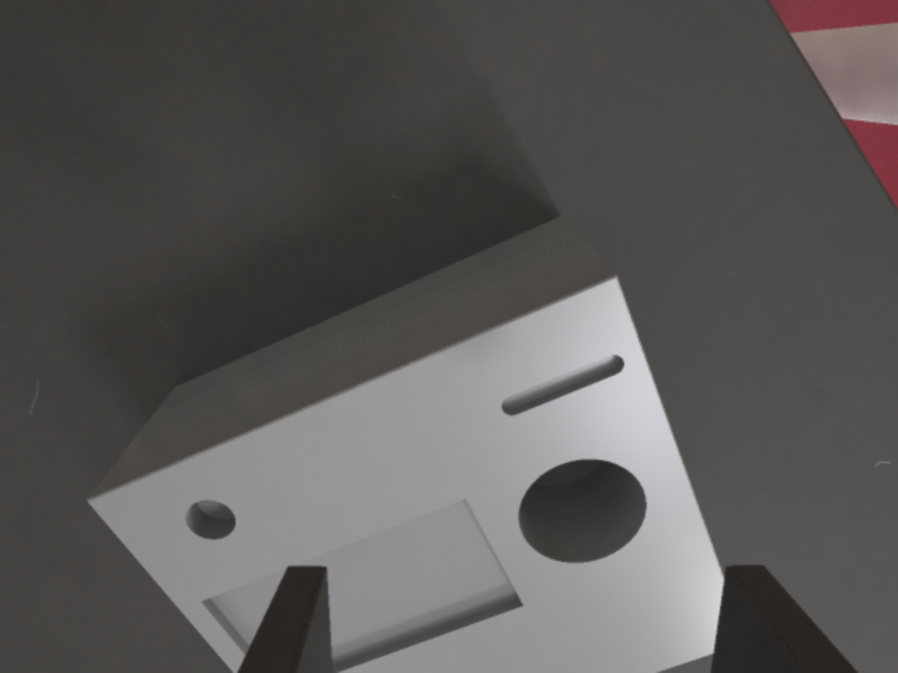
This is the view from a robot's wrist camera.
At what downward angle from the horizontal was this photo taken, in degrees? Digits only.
67
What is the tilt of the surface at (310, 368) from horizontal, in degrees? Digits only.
90
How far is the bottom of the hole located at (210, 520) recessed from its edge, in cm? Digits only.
0.9
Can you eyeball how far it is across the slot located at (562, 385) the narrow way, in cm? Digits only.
0.6
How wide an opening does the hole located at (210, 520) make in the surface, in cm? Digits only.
1.5
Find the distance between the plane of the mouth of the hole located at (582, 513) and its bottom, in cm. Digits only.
4.0
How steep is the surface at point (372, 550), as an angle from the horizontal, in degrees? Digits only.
0
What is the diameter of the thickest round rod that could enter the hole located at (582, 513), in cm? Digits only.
3.9
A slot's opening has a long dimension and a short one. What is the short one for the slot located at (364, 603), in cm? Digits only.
4.7
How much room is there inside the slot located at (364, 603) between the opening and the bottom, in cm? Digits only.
0.4
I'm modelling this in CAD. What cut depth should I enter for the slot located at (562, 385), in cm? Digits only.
0.4
